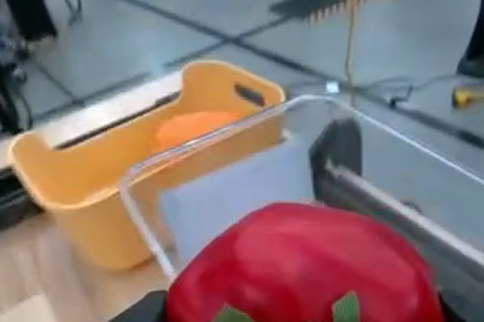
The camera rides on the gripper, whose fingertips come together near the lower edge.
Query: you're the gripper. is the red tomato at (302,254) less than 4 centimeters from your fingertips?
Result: yes
